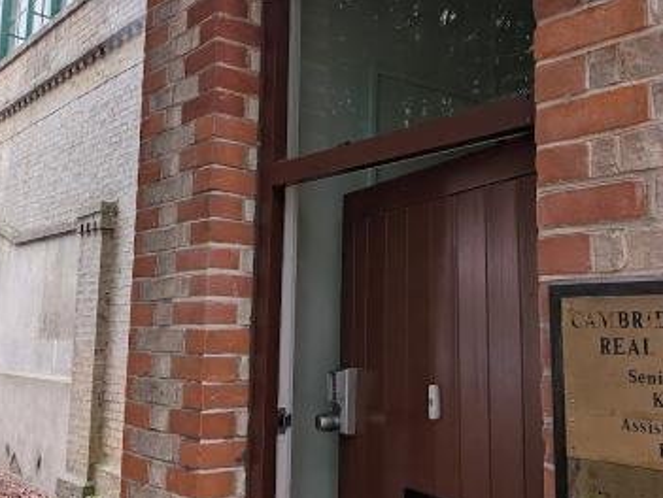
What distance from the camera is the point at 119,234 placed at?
26.2 ft

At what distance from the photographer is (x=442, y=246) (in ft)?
8.70

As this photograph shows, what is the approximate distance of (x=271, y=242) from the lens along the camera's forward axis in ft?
8.97

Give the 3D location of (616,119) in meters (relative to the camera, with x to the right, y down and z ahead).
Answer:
(0.56, -0.25, 1.53)

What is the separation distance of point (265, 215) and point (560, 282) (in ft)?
4.43

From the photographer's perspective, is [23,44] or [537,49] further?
[23,44]

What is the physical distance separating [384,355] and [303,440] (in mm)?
417

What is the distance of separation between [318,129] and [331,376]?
3.02ft

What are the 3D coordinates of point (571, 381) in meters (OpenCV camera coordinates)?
(0.47, 0.26, 1.56)

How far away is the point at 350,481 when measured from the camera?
9.53 ft

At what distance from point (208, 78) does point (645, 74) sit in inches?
64.5

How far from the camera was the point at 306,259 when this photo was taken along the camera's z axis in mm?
2941

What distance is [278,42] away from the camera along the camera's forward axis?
112 inches

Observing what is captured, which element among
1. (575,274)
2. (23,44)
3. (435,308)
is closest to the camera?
(575,274)

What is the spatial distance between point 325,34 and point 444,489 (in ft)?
5.59

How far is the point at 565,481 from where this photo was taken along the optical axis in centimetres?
157

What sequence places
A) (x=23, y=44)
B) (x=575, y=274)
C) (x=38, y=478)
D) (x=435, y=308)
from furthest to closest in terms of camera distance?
1. (x=23, y=44)
2. (x=38, y=478)
3. (x=435, y=308)
4. (x=575, y=274)

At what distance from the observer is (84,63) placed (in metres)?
9.36

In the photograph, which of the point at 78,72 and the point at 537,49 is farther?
the point at 78,72

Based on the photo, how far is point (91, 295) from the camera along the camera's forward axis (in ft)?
26.8

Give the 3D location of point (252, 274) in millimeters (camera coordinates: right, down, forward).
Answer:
(-270, 86, 2743)

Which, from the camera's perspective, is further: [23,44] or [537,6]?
[23,44]

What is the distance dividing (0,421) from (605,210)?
10.2 meters
